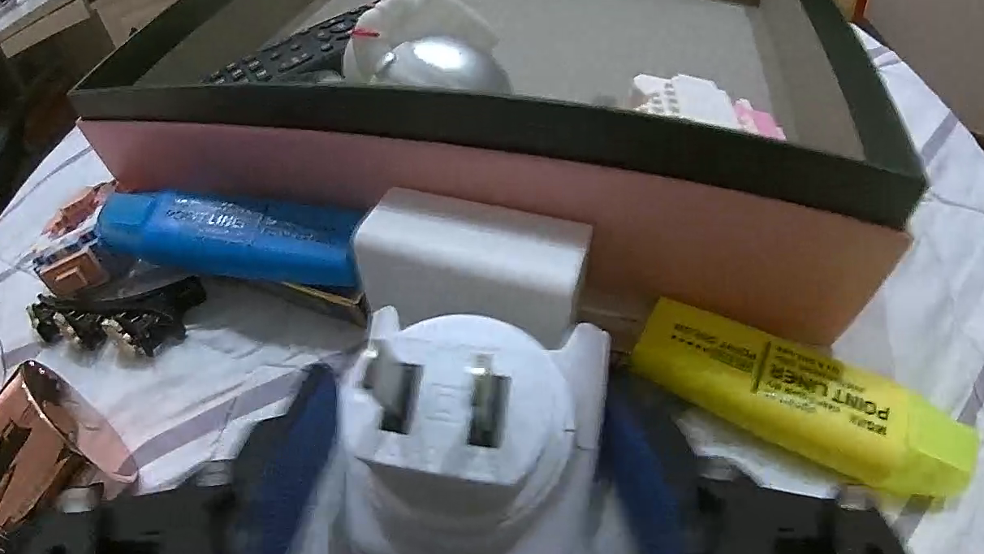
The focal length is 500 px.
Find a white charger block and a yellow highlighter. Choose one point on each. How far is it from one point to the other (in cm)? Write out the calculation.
White charger block: pixel (476, 253), depth ≈ 10.1 cm
Yellow highlighter: pixel (804, 412), depth ≈ 8.7 cm
Offset in the image plane ≈ 8.1 cm
Depth offset = 10.1 − 8.7 = 1.4 cm
Distance = √(offset in the image plane² + depth offset²) = √(8.1² + 1.4²) = 8.2 cm
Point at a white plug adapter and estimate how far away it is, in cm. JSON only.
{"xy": [459, 452], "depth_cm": 6.2}
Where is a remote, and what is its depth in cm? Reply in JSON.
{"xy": [293, 58], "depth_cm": 20.1}
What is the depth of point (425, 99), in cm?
10.0
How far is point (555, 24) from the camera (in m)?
0.221
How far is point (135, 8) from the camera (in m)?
0.808
